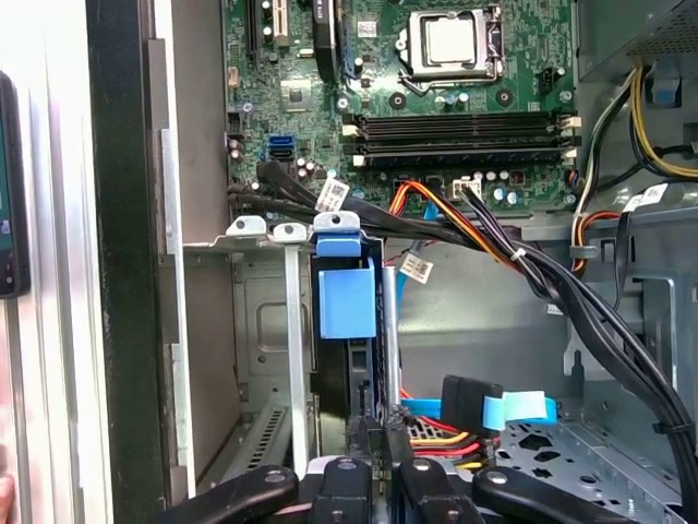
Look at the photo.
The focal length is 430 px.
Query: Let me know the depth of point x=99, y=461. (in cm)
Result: Roughly 32.6 cm from the viewpoint.
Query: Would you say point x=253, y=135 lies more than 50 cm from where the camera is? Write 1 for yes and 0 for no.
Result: 0
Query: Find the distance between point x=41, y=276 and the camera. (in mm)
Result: Its depth is about 322 mm.
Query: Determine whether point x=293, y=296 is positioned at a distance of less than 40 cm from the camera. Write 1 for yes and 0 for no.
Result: 1
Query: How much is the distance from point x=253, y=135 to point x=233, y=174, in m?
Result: Somewhere around 0.030 m.
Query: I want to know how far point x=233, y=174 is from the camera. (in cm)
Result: Maybe 30.1 cm.
